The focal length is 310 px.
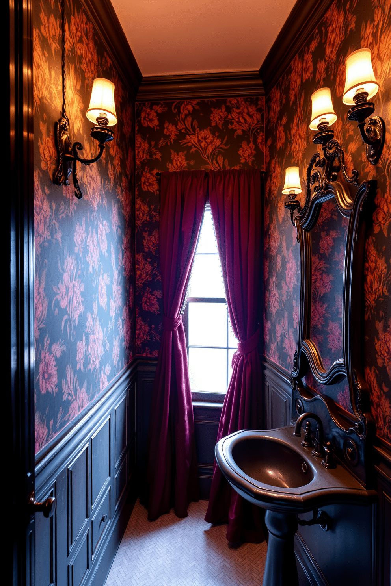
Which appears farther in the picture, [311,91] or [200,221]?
[200,221]

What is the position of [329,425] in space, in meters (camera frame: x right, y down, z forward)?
(0.59, 0.58, 1.37)

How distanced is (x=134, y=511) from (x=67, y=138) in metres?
2.50

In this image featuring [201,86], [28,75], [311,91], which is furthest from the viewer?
[201,86]

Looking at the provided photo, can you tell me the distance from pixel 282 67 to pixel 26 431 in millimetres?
2413

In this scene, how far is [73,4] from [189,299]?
73.6 inches

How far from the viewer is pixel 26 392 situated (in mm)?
882

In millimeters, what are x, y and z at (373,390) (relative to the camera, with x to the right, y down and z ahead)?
(646, 352, 1133)

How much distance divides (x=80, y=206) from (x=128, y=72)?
1327mm

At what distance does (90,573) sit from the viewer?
1.57m

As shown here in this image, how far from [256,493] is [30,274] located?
111 centimetres

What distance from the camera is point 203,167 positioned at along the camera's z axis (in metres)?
2.45

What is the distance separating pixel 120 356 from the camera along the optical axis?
7.03 feet

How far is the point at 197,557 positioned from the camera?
195cm

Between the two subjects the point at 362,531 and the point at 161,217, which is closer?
the point at 362,531

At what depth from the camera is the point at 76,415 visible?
55.9 inches

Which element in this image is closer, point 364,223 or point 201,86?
point 364,223

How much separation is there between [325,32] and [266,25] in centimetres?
53

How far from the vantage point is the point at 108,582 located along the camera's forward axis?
178 centimetres

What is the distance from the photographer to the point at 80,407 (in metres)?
1.46

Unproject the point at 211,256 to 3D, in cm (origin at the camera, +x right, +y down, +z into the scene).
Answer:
(13, -30, 257)

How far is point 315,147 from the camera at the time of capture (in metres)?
1.61

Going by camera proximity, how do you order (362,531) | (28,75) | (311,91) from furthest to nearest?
(311,91), (362,531), (28,75)
